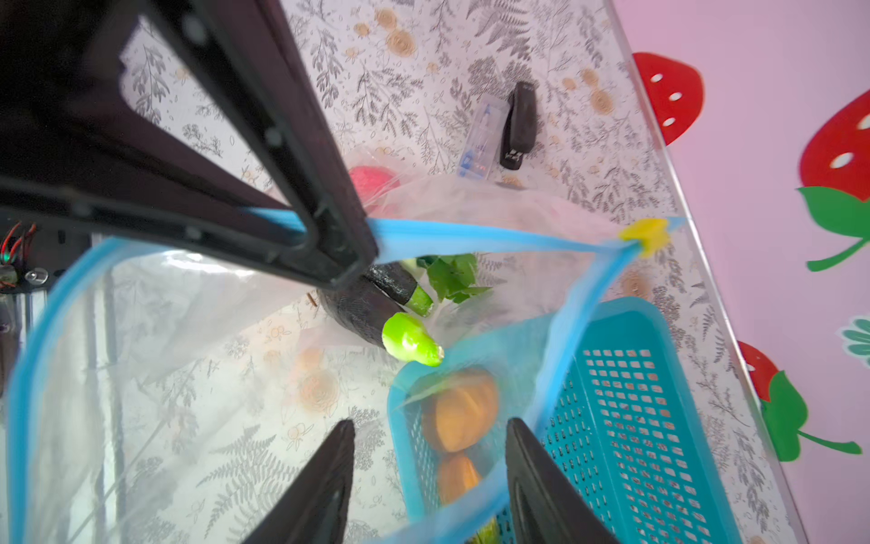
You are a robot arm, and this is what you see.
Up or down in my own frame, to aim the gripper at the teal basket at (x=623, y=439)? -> Down.
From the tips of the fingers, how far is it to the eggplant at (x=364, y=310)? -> 0.137 metres.
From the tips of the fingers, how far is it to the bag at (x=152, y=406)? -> 0.348 metres.
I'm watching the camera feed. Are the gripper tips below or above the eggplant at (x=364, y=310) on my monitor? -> Below.
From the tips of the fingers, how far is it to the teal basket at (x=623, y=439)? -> 0.341 metres.
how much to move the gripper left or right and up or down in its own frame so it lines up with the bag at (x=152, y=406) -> 0.269 metres left and 0.163 metres down.
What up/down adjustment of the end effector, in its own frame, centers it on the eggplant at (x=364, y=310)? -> 0.040 metres down.
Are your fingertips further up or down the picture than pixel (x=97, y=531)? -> Up.
